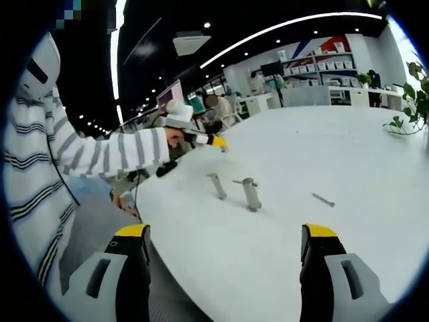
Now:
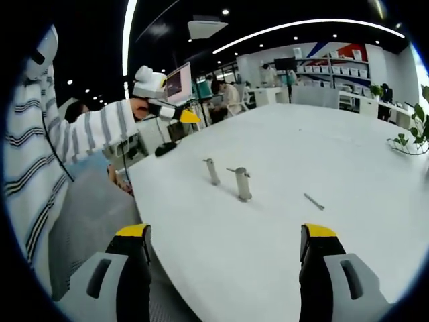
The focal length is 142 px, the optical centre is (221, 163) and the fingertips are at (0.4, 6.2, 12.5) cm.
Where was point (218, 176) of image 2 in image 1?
[224, 189]
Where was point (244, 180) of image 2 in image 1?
[253, 190]
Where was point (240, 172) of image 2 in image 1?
[248, 182]
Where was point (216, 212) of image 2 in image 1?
[227, 225]
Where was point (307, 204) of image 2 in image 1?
[316, 203]
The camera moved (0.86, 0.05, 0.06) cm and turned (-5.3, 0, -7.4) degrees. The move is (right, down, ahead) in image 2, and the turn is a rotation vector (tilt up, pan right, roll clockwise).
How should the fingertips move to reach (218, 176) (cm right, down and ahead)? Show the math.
Match in image 1: (224, 189)
Lens distortion: small
Corrected for the turn = (224, 189) rotated by (5.3, 0, 7.4) degrees = (221, 176)
Disparity in x = 221 − 218 = 3 px, too small to triangulate
Depth by eye ≈ 34.7 cm
Right of the camera ≈ -0.7 cm
Down from the camera ≈ 3.0 cm
From the fingertips = (right, down, depth) − fingertips = (-0.7, 3.0, 34.7) − (0.4, 6.2, 12.5) = (-1.1, -3.2, 22.2) cm
Between the fingers? no
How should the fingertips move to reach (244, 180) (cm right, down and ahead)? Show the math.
Match in image 1: (253, 190)
Lens distortion: small
Corrected for the turn = (253, 190) rotated by (5.3, 0, 7.4) degrees = (250, 180)
Disparity in x = 250 − 244 = 6 px, too small to triangulate
Depth by eye ≈ 23.3 cm
Right of the camera = (x − centre x) × depth ÷ focal length = (244 − 221) × 23.3 ÷ 142 = 3.8 cm
Down from the camera = (y − centre y) × depth ÷ focal length = (180 − 163) × 23.3 ÷ 142 = 2.8 cm
From the fingertips = (right, down, depth) − fingertips = (3.8, 2.8, 23.3) − (0.4, 6.2, 12.5) = (3.4, -3.4, 10.8) cm
Between the fingers? no
